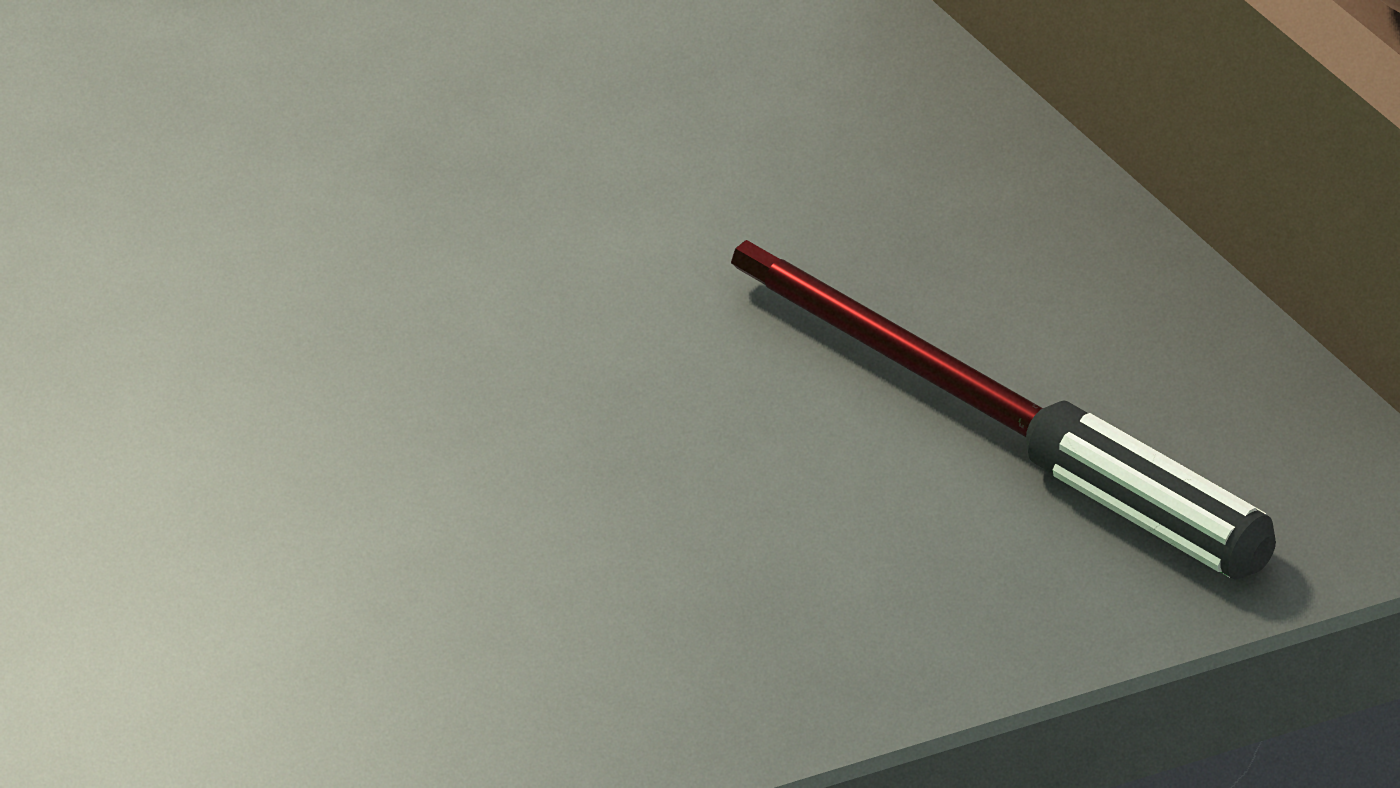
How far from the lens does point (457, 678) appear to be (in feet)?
3.17

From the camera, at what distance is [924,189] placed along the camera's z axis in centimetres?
105.7

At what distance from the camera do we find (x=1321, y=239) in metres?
1.00

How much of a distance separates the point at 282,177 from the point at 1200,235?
0.20 meters

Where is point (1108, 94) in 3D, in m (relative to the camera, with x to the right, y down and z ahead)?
(0.087, -0.064, 1.047)

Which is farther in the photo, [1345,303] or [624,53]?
[624,53]

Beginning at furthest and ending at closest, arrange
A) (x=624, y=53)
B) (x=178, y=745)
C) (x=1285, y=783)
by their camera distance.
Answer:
(x=1285, y=783), (x=624, y=53), (x=178, y=745)

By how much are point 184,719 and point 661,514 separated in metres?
0.11

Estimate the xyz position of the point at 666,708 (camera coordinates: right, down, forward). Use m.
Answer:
(-0.007, 0.061, 0.957)

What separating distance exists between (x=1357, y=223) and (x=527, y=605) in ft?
0.60

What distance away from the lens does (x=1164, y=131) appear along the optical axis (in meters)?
1.03

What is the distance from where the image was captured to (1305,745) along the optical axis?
1.77 meters

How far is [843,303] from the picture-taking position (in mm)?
1018

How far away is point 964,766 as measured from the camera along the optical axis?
95.3 centimetres

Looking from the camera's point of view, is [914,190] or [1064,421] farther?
[914,190]

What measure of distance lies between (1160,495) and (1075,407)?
0.03m

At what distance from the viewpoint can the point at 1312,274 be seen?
3.299 feet
